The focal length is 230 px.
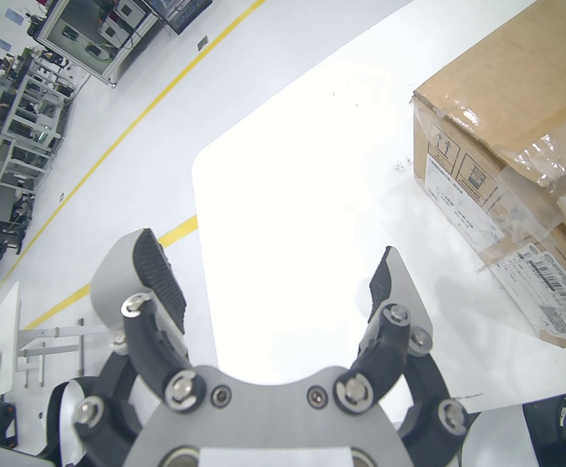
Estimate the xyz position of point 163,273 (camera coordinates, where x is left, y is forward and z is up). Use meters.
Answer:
(0.057, 0.105, -0.019)

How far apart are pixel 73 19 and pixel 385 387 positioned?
3985 millimetres

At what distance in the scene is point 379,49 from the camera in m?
0.386

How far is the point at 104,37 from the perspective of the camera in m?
2.251

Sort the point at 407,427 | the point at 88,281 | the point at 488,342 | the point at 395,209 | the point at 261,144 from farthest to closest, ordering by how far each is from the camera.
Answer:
the point at 88,281, the point at 261,144, the point at 395,209, the point at 488,342, the point at 407,427

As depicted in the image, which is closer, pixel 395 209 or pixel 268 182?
pixel 395 209

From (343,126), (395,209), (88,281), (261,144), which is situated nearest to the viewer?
(395,209)

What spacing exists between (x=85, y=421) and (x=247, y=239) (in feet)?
1.242

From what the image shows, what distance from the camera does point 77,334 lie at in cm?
128.8

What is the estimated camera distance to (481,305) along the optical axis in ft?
0.855

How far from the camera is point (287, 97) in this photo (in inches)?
18.11

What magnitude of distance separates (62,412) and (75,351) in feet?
2.544

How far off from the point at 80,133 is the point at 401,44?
4.182 metres

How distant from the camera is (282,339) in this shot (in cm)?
36.1

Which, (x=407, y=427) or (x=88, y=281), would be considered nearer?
(x=407, y=427)

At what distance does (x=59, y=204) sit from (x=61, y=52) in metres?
1.827

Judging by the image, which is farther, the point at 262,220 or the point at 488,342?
the point at 262,220

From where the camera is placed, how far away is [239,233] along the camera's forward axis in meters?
0.445

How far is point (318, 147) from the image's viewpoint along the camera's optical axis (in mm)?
405

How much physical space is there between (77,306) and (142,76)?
2474 mm

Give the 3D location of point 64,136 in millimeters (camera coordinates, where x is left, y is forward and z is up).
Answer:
(3661, 3403, 1627)

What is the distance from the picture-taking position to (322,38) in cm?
126.6

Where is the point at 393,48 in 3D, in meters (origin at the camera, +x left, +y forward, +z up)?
(-0.185, 0.375, 0.312)
